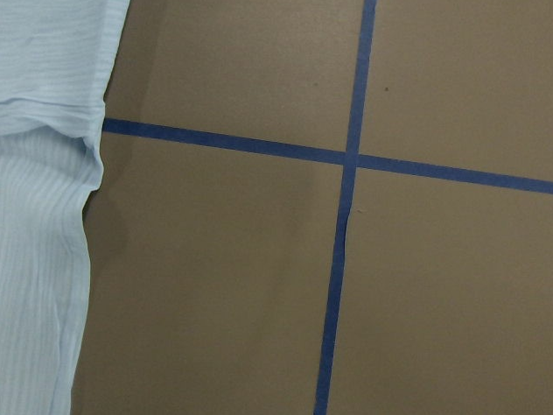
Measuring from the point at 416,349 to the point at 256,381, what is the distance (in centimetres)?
12.1

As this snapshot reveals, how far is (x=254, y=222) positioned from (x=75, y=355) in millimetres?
150

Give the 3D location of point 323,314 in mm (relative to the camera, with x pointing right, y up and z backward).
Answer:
(34, -78, -296)

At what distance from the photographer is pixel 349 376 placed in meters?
0.297

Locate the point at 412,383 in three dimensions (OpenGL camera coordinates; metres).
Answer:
(0.102, -0.132, -0.303)

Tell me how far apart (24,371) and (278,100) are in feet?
0.834

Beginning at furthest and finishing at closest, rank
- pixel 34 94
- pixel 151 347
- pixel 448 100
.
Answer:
pixel 448 100
pixel 151 347
pixel 34 94

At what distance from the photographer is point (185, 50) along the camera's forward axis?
288 millimetres

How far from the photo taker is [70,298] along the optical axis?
274mm

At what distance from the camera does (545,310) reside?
0.318 meters

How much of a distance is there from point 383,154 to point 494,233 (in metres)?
0.108

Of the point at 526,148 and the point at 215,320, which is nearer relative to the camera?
the point at 215,320

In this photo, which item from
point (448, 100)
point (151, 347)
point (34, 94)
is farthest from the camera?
point (448, 100)

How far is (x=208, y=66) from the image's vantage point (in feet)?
0.949

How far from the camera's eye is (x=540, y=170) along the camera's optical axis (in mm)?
319

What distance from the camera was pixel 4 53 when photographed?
0.268 meters

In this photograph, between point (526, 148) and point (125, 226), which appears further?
point (526, 148)

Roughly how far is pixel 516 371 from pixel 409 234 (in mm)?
139

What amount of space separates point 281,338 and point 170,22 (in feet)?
0.785

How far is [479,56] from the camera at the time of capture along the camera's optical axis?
12.38 inches

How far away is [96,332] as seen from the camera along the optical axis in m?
0.277

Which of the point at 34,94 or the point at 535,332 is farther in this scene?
the point at 535,332

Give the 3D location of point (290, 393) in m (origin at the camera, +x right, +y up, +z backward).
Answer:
(0.010, -0.134, -0.292)
